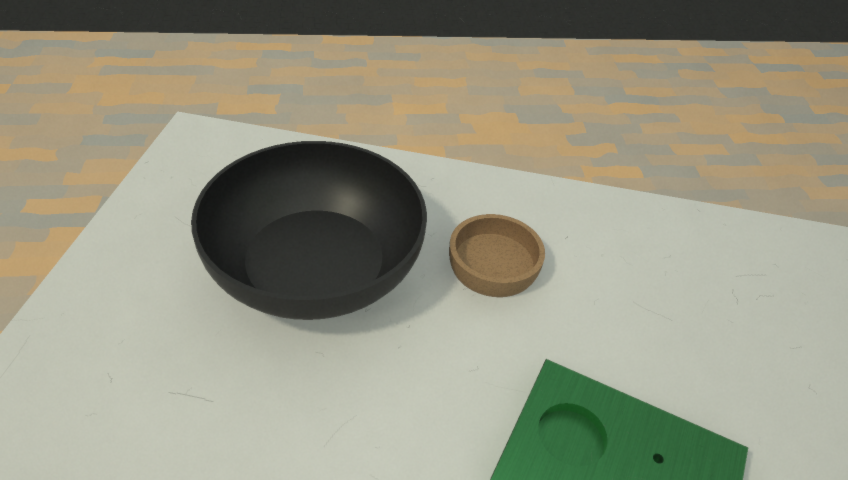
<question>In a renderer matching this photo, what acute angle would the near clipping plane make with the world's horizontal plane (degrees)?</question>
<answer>45</answer>
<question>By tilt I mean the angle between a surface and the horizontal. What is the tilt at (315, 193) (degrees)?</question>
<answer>42</answer>
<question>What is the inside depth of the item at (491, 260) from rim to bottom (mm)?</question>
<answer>12</answer>
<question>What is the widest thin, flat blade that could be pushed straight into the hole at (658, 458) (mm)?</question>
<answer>5</answer>
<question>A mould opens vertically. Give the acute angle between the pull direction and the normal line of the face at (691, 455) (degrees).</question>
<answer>0</answer>
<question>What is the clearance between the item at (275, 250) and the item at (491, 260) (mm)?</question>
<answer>20</answer>
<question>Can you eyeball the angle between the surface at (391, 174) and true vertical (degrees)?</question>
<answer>5</answer>
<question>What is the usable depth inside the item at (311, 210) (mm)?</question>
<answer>36</answer>
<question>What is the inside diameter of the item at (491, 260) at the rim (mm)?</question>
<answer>49</answer>
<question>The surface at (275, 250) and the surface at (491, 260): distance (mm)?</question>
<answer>127</answer>
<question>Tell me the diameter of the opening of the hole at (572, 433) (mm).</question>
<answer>32</answer>
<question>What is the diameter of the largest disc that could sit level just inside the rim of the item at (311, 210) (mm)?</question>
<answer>120</answer>
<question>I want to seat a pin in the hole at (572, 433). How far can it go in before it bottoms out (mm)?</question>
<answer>7</answer>
